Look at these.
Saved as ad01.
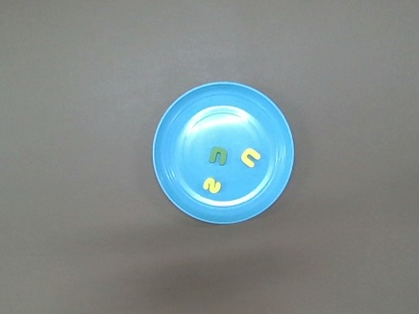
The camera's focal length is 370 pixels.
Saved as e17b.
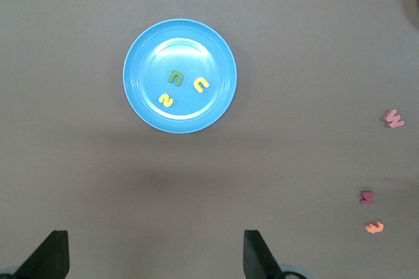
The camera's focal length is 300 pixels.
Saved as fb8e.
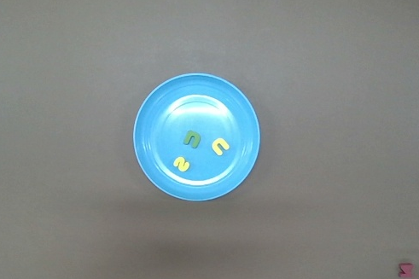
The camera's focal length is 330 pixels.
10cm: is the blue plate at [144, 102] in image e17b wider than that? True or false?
true
